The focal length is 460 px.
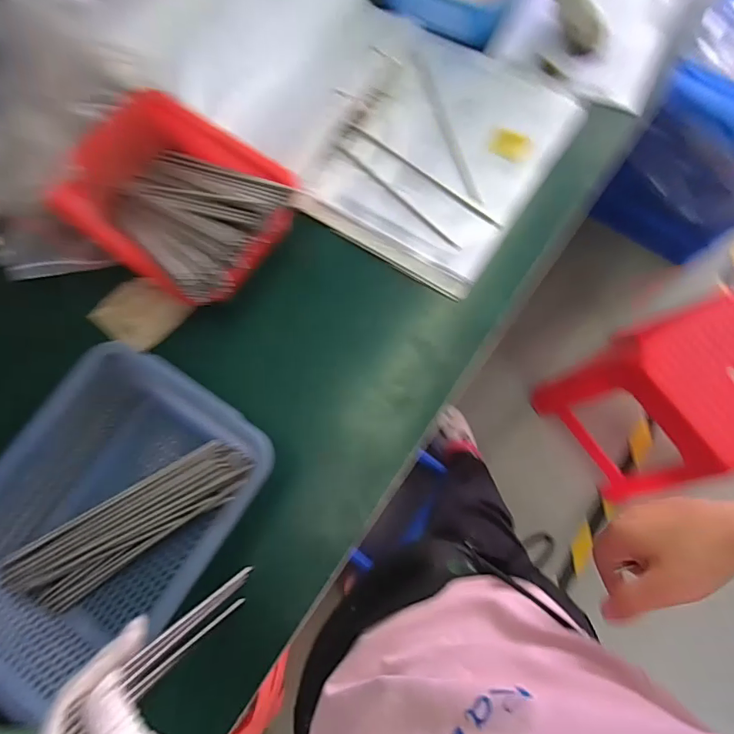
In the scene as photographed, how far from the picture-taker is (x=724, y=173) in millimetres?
935

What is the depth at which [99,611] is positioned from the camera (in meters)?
0.489

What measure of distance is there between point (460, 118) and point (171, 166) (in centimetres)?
37.6

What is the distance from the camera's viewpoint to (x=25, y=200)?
1.776ft

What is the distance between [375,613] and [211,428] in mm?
252

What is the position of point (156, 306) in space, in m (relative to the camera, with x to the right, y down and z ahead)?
(-0.268, -0.077, 0.588)

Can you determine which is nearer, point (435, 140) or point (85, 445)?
point (85, 445)

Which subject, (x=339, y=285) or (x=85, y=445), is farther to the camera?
(x=339, y=285)

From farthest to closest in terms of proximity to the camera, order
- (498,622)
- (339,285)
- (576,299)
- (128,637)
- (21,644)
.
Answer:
(576,299)
(339,285)
(21,644)
(498,622)
(128,637)

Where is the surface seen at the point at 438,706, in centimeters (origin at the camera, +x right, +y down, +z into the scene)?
(4.3, 20.4, 27.8)

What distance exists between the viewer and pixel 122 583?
0.499 m

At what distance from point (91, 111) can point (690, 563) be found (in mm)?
744

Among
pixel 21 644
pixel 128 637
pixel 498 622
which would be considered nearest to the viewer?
pixel 128 637

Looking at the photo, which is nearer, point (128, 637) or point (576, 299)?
point (128, 637)

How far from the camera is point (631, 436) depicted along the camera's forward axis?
3.808ft

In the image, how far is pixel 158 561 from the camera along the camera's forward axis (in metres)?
0.503

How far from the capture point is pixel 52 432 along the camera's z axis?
1.574 ft

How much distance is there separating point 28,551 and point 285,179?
493mm

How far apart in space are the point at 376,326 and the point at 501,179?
0.799 ft

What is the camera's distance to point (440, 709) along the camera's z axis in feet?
0.904

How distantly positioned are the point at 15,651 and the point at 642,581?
0.538 meters

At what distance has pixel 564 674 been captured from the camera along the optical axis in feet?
0.947

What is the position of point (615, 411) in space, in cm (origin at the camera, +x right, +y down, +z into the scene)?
(62.3, 11.1, 115.9)
